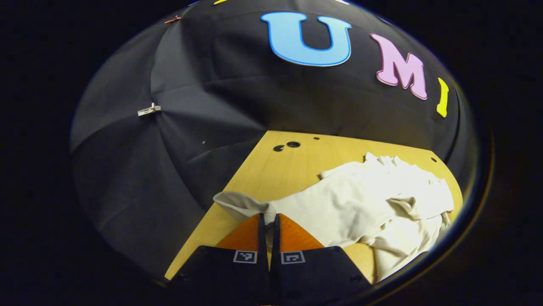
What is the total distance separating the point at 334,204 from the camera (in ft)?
0.784

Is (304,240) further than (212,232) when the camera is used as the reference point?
No

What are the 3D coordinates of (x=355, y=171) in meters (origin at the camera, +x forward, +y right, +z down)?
(0.318, 0.232, 0.046)

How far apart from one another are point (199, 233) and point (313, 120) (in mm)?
562

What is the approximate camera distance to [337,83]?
1.228 ft

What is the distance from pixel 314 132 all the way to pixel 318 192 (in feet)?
1.206

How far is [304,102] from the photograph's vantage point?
46.9 cm

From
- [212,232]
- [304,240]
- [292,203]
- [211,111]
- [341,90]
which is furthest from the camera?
[211,111]

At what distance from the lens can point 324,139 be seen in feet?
1.756

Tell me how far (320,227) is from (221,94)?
22.78 inches

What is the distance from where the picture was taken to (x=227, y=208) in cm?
16.3

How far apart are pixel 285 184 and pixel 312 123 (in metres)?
0.345

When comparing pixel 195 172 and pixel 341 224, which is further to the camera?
pixel 195 172

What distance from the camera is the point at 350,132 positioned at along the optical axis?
0.520 meters

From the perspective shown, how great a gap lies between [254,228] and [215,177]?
0.550 meters

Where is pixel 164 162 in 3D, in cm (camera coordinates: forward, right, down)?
(41.5, -41.6, 3.0)

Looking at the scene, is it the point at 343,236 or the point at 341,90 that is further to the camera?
the point at 341,90

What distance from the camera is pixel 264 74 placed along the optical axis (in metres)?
0.405

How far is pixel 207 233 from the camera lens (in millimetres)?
192

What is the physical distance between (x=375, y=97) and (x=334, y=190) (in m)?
0.448

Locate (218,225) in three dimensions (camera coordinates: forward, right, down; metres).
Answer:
(0.211, -0.099, 0.147)

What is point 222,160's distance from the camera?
0.598m

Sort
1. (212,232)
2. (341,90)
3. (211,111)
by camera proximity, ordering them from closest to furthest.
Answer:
(212,232) < (341,90) < (211,111)
